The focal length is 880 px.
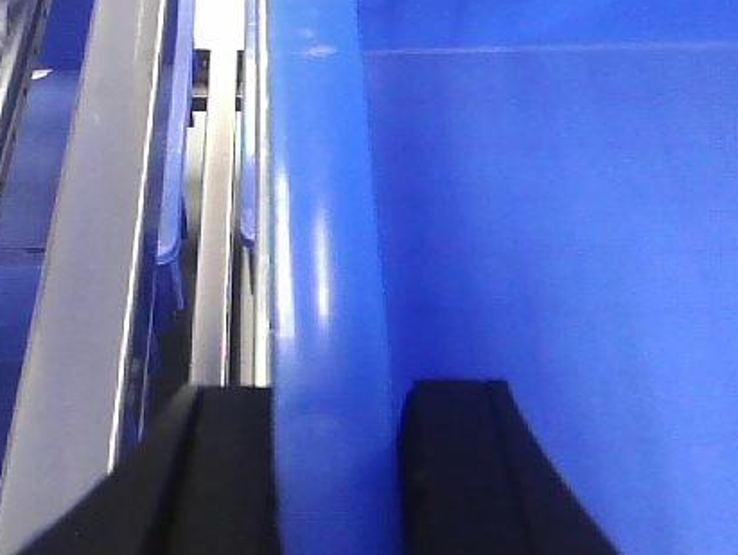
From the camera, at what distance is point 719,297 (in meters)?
0.29

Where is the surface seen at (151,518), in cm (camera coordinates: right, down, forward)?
(-2.0, 2.2, 8.5)

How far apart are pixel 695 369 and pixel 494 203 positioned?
8.3cm

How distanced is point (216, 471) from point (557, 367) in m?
0.21

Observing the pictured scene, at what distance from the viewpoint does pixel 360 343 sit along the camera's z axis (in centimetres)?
10.9

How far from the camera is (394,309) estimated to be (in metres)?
0.32

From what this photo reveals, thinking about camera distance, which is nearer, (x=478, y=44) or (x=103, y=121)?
(x=478, y=44)

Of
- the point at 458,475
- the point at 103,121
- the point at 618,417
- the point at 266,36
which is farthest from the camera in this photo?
the point at 103,121

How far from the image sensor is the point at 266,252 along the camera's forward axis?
0.398 ft

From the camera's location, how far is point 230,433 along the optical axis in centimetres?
10.2

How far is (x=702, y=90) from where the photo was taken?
0.32 meters

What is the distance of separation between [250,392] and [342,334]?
0.042ft

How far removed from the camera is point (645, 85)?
0.32 metres

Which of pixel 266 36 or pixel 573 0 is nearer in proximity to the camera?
pixel 266 36

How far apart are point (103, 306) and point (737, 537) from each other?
0.793 ft

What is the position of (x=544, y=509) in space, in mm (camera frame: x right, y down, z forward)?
(17, 22, 89)

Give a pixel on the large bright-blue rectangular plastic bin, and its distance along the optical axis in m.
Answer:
(636, 241), 0.301 m

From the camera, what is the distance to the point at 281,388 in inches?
4.08
